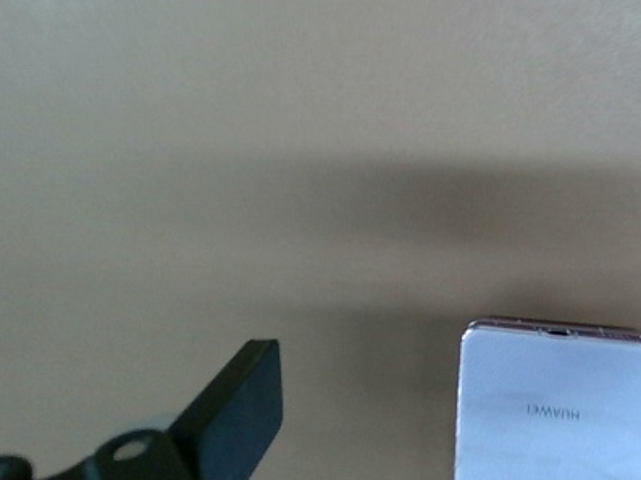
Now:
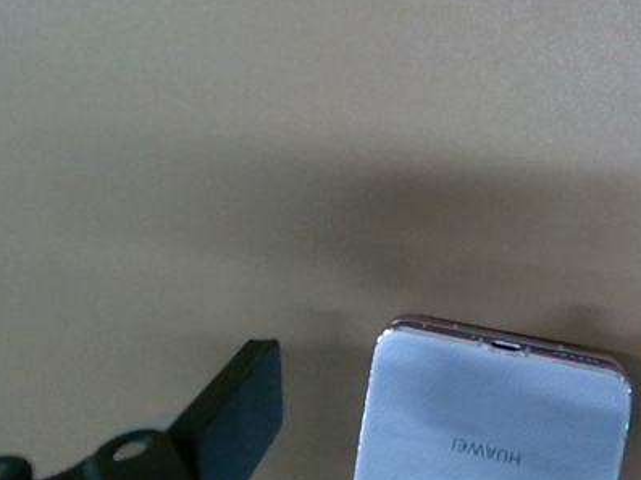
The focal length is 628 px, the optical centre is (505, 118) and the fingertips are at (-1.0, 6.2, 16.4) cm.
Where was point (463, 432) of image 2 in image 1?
[534, 399]
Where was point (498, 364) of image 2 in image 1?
[555, 347]
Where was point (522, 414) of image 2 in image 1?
[577, 382]
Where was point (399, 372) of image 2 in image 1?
[482, 360]
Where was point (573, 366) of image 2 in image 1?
[612, 342]
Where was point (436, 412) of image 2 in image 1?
[512, 387]
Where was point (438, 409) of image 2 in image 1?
[513, 384]
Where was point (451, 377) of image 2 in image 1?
[520, 359]
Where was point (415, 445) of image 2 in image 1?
[500, 412]
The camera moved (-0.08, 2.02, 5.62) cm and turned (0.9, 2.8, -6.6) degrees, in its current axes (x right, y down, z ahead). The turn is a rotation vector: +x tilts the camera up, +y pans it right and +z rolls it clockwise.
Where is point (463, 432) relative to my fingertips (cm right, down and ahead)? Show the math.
In image 1: (534, 399)
Lens distortion: small
With the camera's turn undone = (534, 399) rotated by (-0.9, -2.8, 6.6) degrees = (470, 411)
Disparity in y = 411 − 432 = -21 px
Pixels from centre = 411 − 118 = 293 px
Depth = (focal length × move down − pixels from centre × move ahead) / disparity = (628 × 2.02 − 293 × 5.62) / (-21) = (1268.56 − 1646.66) / (-21) = -378.1 / (-21) = 18.0 cm
Right of the camera = (x − centre x) × depth / focal length = (463 − 505) × 18.0 / 628 = -1.2 cm
Down from the camera = (y − centre y) × depth / focal length = (432 − 118) × 18.0 / 628 = 9.0 cm
Offset = (right, down, depth) − fingertips = (-1.2, 9.0, 18.0) − (-1.0, 6.2, 16.4) = (-0.2, 2.8, 1.6) cm
Between the fingers? no
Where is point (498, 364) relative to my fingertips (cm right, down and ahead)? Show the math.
In image 1: (555, 347)
Lens distortion: small
With the camera's turn undone = (555, 347) rotated by (-0.9, -2.8, 6.6) degrees = (497, 360)
Disparity in y = 360 − 364 = -4 px, too small to triangulate
Depth ≈ 17.2 cm
Right of the camera = (x − centre x) × depth / focal length = (498 − 505) × 17.2 / 628 = -0.2 cm
Down from the camera = (y − centre y) × depth / focal length = (364 − 118) × 17.2 / 628 = 6.7 cm
Offset = (right, down, depth) − fingertips = (-0.2, 6.7, 17.2) − (-1.0, 6.2, 16.4) = (0.8, 0.5, 0.8) cm
Between the fingers? maybe
